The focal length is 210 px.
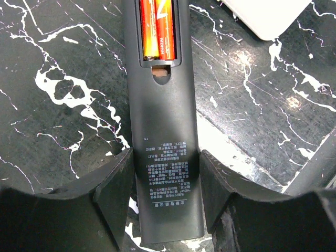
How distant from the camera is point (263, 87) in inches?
6.24

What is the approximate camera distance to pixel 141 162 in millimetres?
137

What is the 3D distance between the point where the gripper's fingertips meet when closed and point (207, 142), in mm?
34

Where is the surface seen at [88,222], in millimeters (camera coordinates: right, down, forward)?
(-24, 28, 61)

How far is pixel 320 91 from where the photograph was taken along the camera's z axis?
16.2 cm

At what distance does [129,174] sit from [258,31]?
0.135 m

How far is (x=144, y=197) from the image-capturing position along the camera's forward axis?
13.8 cm

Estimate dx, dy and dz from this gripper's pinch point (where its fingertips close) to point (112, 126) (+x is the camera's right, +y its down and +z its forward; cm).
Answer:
(-4.0, -2.1, 0.2)

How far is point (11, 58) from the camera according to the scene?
14.5cm

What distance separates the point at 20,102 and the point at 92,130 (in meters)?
0.055

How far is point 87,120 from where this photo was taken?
0.150m

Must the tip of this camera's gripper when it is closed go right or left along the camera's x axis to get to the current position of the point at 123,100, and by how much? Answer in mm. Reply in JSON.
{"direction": "left", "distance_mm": 31}

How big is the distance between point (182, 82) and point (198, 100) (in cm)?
2.6

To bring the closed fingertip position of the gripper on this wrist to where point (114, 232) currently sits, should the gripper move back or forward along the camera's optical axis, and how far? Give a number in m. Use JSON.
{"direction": "back", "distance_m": 0.062}

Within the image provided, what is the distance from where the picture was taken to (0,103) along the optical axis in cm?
14.5

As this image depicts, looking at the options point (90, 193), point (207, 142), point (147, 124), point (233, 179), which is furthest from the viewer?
point (207, 142)

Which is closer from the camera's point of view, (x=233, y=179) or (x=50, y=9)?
(x=233, y=179)

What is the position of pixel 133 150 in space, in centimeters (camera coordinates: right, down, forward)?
(-2.4, 1.5, 13.8)

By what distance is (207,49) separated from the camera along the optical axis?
15.4cm

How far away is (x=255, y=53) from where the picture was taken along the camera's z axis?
0.157m

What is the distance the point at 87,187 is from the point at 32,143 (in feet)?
0.325

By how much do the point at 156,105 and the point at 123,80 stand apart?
3.6cm

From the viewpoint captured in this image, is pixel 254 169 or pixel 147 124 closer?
pixel 147 124

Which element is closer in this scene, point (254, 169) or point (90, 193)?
point (90, 193)

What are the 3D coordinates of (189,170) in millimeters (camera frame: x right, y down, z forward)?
(14, 29, 138)

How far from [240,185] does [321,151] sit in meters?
0.135

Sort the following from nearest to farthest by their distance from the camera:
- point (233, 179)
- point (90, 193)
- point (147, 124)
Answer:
1. point (90, 193)
2. point (233, 179)
3. point (147, 124)
